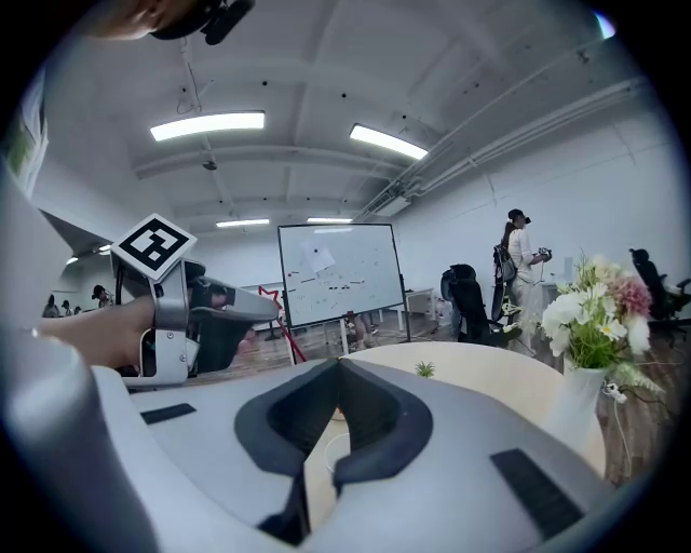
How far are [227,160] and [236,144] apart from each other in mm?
300

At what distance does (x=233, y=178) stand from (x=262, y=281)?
258.5 centimetres

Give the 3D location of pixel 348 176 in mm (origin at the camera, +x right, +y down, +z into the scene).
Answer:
(103, -2204, 3189)

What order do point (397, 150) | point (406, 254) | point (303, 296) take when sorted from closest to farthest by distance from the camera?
point (303, 296) → point (397, 150) → point (406, 254)

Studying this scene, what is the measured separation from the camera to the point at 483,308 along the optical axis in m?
1.090

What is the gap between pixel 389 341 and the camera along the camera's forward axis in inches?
100.62

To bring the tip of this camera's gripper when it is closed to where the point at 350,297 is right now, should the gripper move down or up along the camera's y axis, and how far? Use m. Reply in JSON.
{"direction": "down", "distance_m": 0.122}

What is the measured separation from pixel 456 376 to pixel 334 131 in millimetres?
3249

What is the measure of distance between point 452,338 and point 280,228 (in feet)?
8.867

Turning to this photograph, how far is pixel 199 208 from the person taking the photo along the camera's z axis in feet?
9.414

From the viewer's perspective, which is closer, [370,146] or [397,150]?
[397,150]

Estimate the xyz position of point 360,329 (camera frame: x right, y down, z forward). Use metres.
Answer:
(0.248, 0.770, 2.358)

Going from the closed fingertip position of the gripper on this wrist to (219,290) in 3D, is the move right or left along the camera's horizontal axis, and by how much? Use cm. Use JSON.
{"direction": "left", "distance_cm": 12.1}

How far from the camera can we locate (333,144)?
2.376 meters

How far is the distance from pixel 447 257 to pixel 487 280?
35.86 inches

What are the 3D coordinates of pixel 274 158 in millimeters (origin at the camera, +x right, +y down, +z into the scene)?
(-1120, -1964, 2192)

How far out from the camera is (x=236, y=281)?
12.819 ft

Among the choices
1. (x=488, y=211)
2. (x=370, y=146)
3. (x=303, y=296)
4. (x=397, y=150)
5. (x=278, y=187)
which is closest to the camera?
(x=303, y=296)

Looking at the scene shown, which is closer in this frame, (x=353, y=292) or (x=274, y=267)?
(x=353, y=292)

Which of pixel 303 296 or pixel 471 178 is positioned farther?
pixel 471 178

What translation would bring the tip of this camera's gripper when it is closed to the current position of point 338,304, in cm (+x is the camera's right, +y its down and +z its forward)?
(-3.7, 17.6, 132.7)

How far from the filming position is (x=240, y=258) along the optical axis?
156.00 inches

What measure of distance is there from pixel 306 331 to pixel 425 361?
146.66 inches

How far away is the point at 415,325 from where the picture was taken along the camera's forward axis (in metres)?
3.074

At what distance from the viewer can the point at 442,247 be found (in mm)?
3051

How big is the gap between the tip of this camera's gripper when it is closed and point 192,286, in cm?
14.7

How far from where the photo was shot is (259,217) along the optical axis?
12.346 ft
